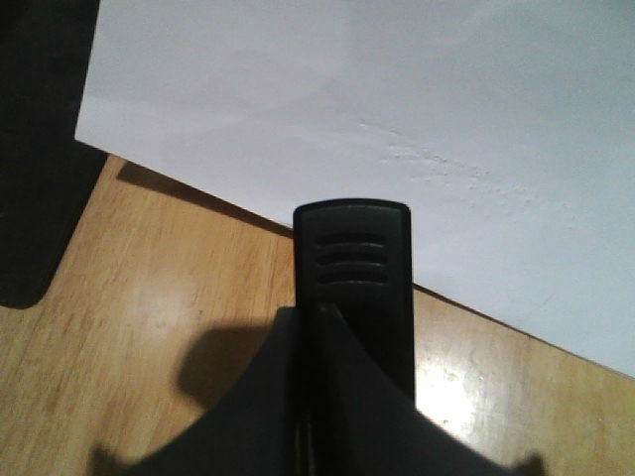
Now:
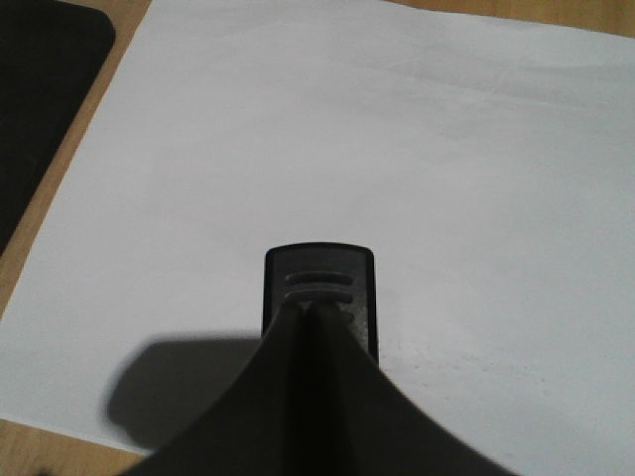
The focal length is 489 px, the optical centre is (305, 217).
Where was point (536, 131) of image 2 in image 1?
[556, 100]
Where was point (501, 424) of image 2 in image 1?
[523, 364]
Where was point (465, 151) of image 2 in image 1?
[489, 120]
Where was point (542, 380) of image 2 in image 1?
[561, 325]
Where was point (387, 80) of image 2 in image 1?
[414, 57]
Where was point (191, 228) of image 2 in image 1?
[237, 197]
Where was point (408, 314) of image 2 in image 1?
[437, 269]
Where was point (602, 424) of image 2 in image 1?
[617, 364]
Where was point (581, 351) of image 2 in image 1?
[598, 299]
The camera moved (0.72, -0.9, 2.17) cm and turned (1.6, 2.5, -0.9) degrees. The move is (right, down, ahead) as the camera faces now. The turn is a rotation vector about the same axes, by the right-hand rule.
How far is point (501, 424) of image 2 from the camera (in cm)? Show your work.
Match in image 1: (523, 364)
Lens distortion: small
Without the rotation = (523, 364) rotated by (-1.6, -2.5, 0.9) degrees = (497, 379)
Shift in y = 379 − 424 = -45 px
Pixels from centre = 379 − 217 = 162 px
Depth = (focal length × move down − pixels from centre × move ahead) ÷ shift = (489 × (-0.9) − 162 × 2.17) ÷ (-45) = (-440.1 − 351.54) ÷ (-45) = -791.64 ÷ (-45) = 17.6 cm
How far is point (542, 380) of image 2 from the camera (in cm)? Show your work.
Match in image 1: (561, 325)
Lens distortion: small
Without the rotation = (561, 325) rotated by (-1.6, -2.5, 0.9) degrees = (534, 341)
Shift in y = 341 − 380 = -39 px
Pixels from centre = 341 − 217 = 124 px
Depth = (focal length × move down − pixels from centre × move ahead) ÷ shift = (489 × (-0.9) − 124 × 2.17) ÷ (-39) = (-440.1 − 269.08) ÷ (-39) = -709.18 ÷ (-39) = 18.2 cm
